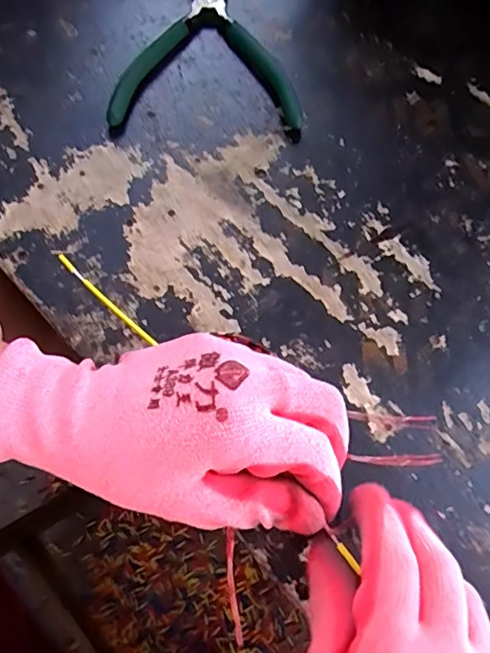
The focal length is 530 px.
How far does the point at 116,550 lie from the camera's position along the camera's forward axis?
2.602 ft

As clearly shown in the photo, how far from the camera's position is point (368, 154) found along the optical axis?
0.369 m

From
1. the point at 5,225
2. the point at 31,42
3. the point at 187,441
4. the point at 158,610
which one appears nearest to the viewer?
the point at 187,441

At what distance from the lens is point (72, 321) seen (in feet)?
1.031

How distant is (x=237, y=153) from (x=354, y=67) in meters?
0.117

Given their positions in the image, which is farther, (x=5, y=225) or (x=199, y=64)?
(x=199, y=64)

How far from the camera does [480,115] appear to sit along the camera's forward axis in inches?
15.00

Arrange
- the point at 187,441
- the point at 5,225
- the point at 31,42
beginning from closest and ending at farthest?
the point at 187,441 → the point at 5,225 → the point at 31,42

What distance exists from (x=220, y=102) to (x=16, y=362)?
243 millimetres

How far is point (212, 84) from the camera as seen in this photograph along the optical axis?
0.381 meters

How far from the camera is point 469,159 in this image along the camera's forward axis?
368 millimetres

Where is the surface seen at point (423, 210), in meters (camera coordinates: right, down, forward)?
(0.117, -0.076, 0.353)

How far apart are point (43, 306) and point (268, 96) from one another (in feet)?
0.706

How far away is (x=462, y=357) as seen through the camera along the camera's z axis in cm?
31.9

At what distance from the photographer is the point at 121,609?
76.8 cm

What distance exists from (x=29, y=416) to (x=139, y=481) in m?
0.052

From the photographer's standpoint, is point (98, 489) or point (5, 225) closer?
point (98, 489)

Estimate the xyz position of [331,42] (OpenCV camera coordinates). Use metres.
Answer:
(0.065, -0.214, 0.402)

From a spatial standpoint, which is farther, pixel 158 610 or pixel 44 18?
pixel 158 610

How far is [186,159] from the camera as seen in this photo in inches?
14.09

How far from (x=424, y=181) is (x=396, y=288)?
0.272 feet

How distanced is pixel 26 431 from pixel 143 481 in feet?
0.172

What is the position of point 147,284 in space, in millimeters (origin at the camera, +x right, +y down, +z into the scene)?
(-60, -26, 328)
